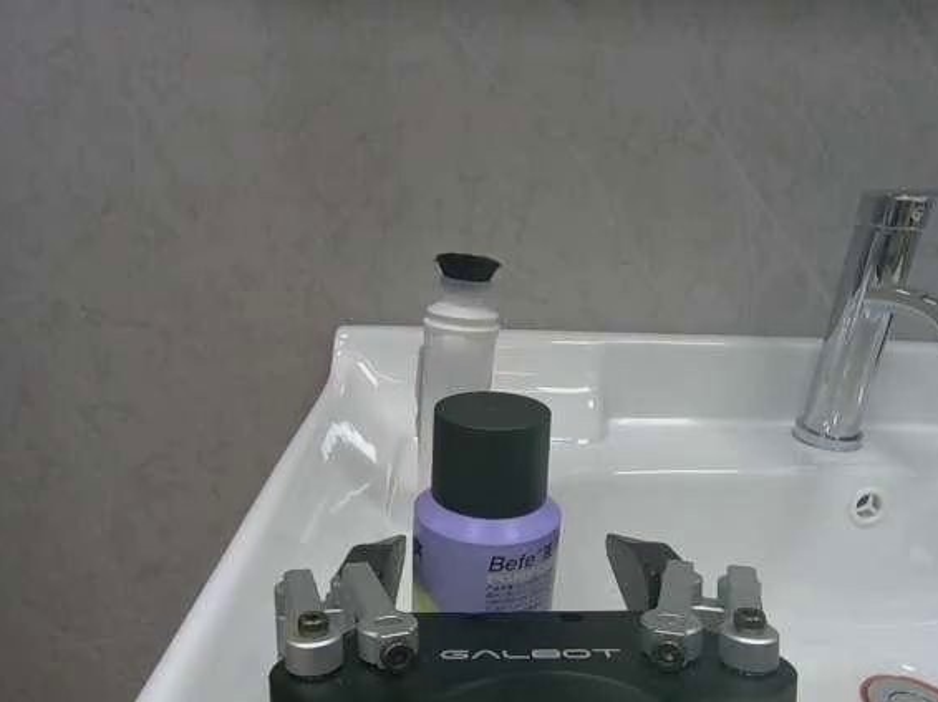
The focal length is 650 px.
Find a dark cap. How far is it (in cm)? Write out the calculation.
Location: (469, 267)
Endpoints: (439, 266), (493, 270)
Apparent size = √((493 − 439)² + (270 − 266)²) = 54 px
Actual size ≈ 2.7 cm
Depth = focal length × actual size ÷ apparent size = 650 × 2.7 ÷ 54 = 32.5 cm
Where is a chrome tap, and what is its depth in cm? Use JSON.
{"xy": [880, 315], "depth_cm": 45.3}
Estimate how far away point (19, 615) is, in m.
0.601
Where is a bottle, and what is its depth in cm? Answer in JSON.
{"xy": [489, 512], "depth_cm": 17.7}
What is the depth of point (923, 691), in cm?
41.7
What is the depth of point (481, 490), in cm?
17.5
